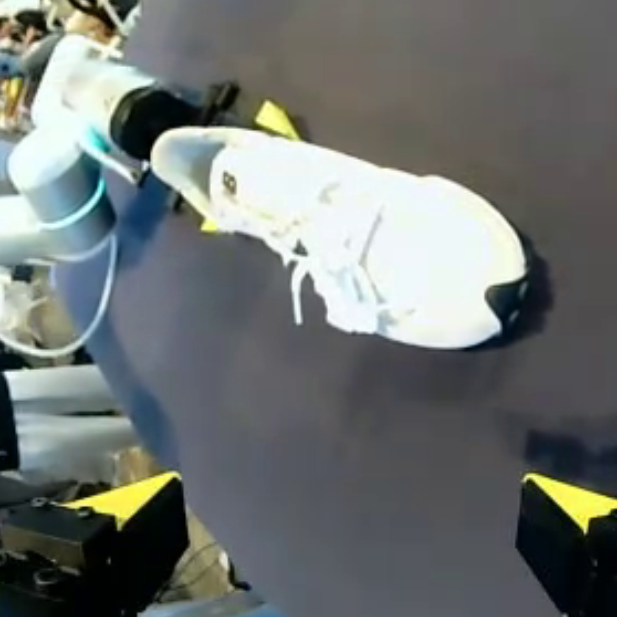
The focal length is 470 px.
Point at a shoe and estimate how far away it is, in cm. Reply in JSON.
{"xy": [414, 262], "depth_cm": 23.9}
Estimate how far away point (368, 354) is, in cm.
33.9
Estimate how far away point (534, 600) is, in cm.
24.2
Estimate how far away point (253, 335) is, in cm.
42.0
